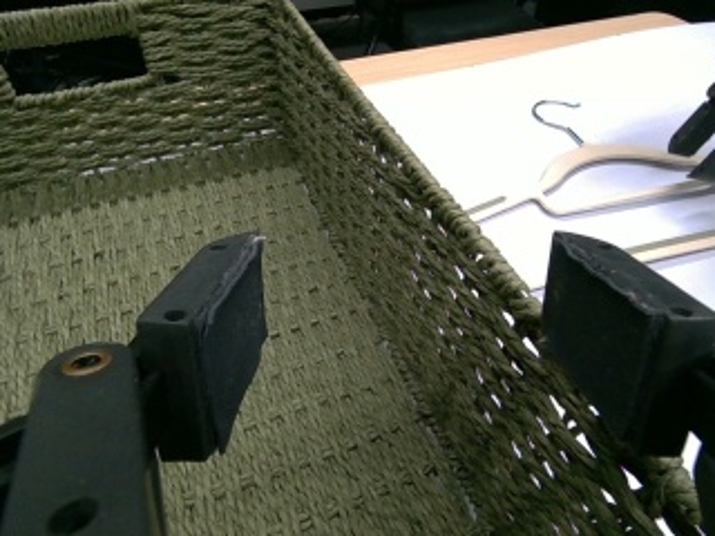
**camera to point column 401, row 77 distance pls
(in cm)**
The camera sees point column 401, row 77 at a depth of 51.1 cm.

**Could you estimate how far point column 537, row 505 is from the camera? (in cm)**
Looking through the camera, point column 537, row 505 is about 16.1 cm away.

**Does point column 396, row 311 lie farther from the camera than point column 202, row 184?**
no

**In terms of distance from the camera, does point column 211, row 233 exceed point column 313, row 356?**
yes

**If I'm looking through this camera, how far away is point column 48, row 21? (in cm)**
The range from the camera to point column 48, row 21 is 28.9 cm.

